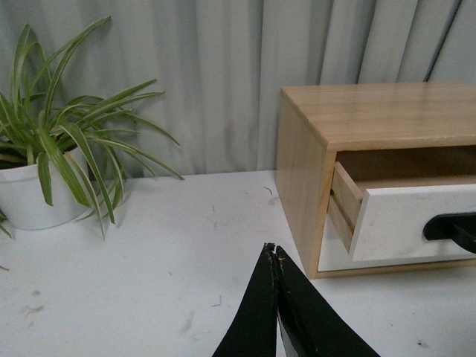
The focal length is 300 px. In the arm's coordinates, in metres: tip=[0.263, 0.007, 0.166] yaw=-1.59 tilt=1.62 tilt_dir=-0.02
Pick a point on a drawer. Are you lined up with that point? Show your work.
Drawer: at (401, 224)
Going straight down, the gripper lands: below the picture
Offset right in the picture ≈ 0.140 m
Offset up in the picture ≈ 0.137 m
Picture right, in the arm's axes = (cos(yaw), sin(yaw)) = (cos(-1.59), sin(-1.59)) = (-0.019, -1.000)
Picture up, in the arm's axes = (-sin(yaw), cos(yaw)) = (1.000, -0.019)
Move = offset right * picture right + offset up * picture up = 0.140 * (-0.019, -1.000) + 0.137 * (1.000, -0.019) = (0.134, -0.143) m
New position = tip + move = (0.263, 0.007) + (0.134, -0.143) = (0.397, -0.136) m
Distance to move = sqrt(0.134^2 + (-0.143)^2) = 0.196 m
Lined up (within 0.02 m)? 0.196 >= 0.02, so no
